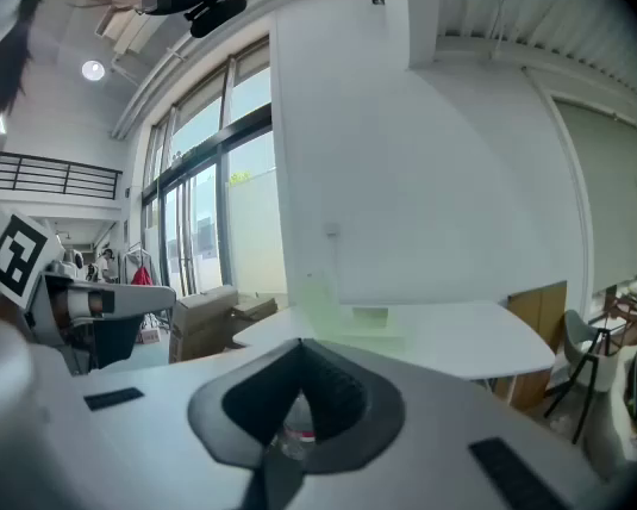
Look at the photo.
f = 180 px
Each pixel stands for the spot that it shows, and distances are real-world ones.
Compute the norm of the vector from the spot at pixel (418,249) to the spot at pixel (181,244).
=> 287.5 centimetres
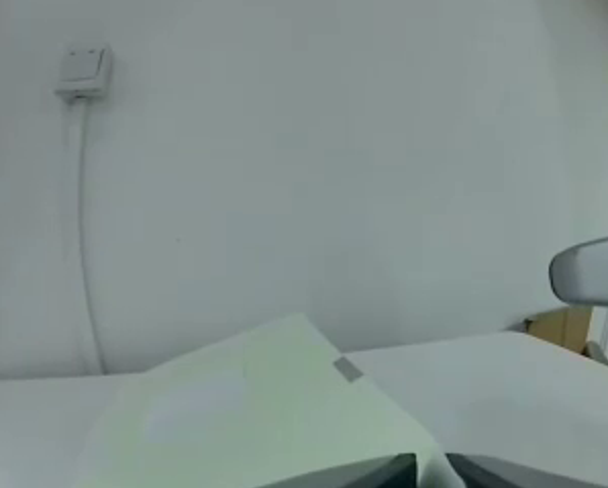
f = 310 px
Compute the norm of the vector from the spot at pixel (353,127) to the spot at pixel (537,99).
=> 62.9 centimetres
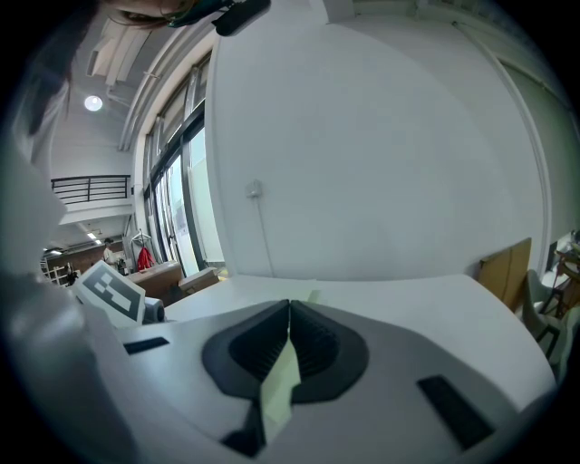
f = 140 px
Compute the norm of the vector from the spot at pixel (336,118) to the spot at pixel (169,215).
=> 272.6 centimetres
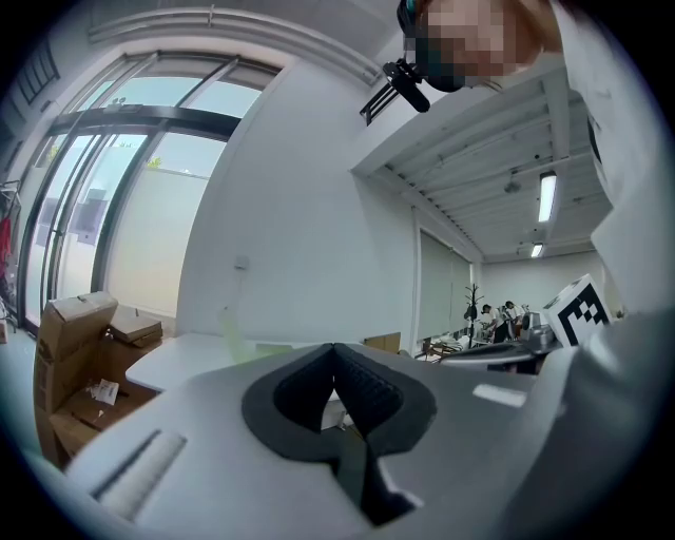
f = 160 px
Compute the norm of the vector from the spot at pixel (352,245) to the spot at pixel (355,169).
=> 87.4 centimetres
